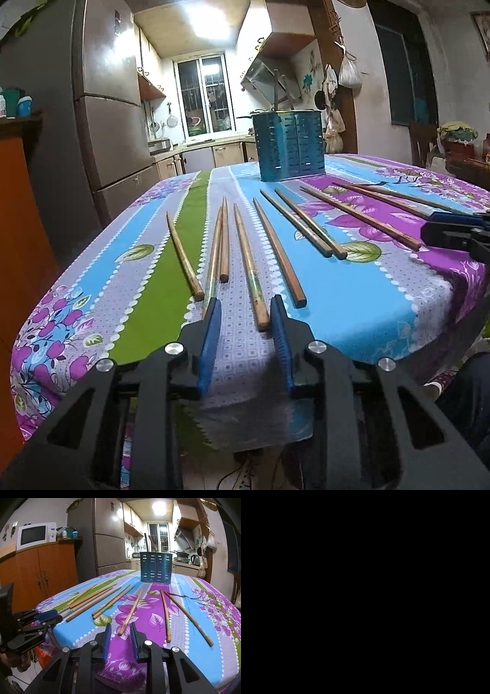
[INFO] the utensil holder near (155, 567) camera depth (centimeters): 36
[INFO] the table near (189, 655)–the orange wooden cabinet near (45, 565) distance (centimeters): 97
[INFO] Euclidean the utensil holder near (155, 567)–the grey refrigerator near (108, 535) (centimeters): 78
